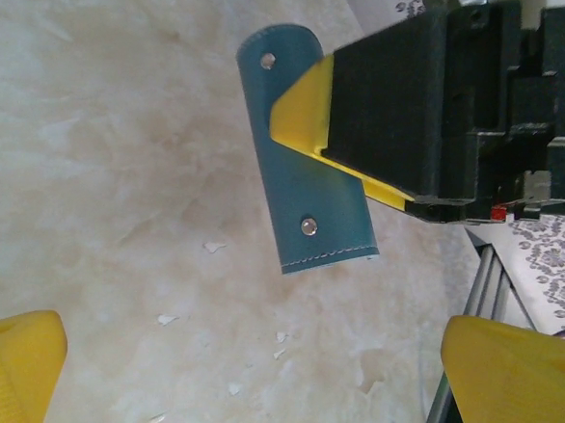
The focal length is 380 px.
### Could you tell me the side and height adjustment to line the gripper up with the card holder at pixel <305, 173> (cm)?
right: 2.0 centimetres, up: 1.5 centimetres

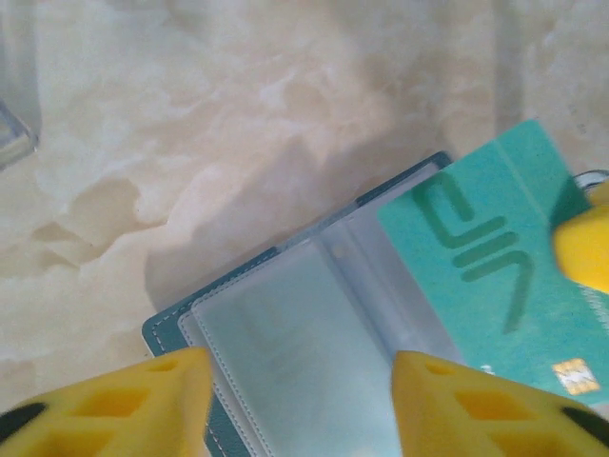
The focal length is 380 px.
### Could you tell me the side and height adjustment to line the gripper up with the thin teal plastic card at pixel <485, 268> (cm)?
right: 5.8 centimetres, up: 1.1 centimetres

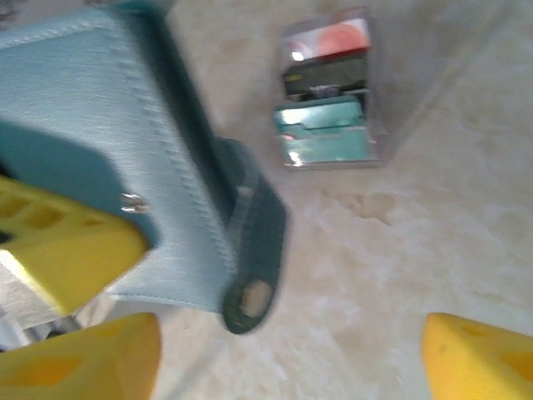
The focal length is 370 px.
### Could you tell me the side and height adjustment to line the gripper up with the credit cards at pixel <327, 91> (cm)?
right: 3.6 centimetres, up: 0.9 centimetres

